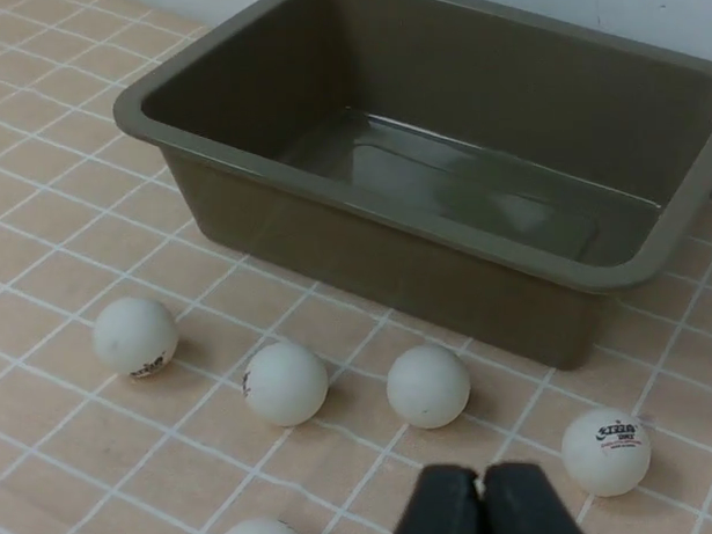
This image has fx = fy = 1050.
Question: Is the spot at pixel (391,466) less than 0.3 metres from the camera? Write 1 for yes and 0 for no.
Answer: 0

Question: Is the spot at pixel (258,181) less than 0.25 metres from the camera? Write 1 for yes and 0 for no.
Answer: 0

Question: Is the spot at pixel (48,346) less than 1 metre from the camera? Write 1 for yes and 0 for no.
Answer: 1

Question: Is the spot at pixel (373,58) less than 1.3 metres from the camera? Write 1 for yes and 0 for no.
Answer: 1

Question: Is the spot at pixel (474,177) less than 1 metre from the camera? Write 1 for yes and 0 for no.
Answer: 1

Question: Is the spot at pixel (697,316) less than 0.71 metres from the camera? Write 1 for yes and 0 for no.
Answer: 1

